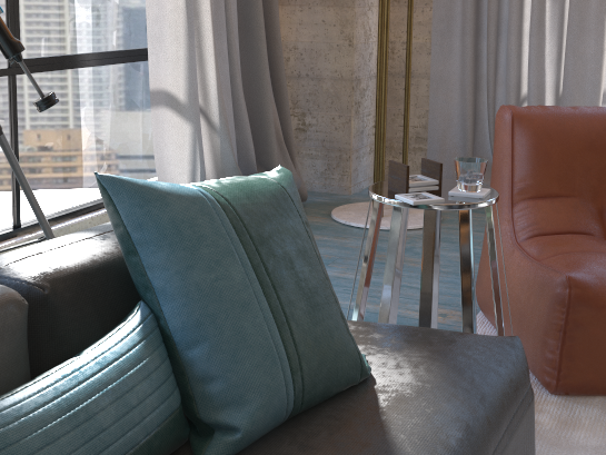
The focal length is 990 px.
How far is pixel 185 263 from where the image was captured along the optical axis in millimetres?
1691

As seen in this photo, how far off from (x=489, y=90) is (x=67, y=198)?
2.40 m

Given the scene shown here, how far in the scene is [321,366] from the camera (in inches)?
71.3

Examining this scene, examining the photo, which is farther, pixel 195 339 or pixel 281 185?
pixel 281 185

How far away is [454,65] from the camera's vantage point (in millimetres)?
5465

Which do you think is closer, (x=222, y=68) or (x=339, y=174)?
(x=222, y=68)

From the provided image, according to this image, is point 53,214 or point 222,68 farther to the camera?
point 222,68

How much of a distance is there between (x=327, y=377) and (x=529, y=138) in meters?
1.77

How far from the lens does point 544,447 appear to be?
2.56 metres

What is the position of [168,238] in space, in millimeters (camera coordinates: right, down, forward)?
(-229, 18, 1694)

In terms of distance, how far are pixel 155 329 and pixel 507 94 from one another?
3957mm

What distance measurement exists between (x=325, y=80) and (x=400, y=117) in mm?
640

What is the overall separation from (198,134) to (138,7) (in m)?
0.64

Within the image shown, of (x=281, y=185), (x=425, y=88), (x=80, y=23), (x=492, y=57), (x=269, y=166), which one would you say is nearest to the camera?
(x=281, y=185)

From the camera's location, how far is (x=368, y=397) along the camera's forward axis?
74.3 inches

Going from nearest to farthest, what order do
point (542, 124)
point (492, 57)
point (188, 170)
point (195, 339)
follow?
point (195, 339)
point (542, 124)
point (188, 170)
point (492, 57)

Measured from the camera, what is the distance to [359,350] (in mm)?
1940

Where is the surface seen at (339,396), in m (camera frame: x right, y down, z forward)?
(0.07, 0.32, 1.89)

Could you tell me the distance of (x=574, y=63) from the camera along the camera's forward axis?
5.06 metres

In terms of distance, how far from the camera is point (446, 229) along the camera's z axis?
15.8 feet

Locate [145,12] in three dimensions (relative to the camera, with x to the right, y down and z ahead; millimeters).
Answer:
(-731, -993, 4530)

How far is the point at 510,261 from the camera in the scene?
323cm

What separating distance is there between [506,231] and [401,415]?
5.32 feet
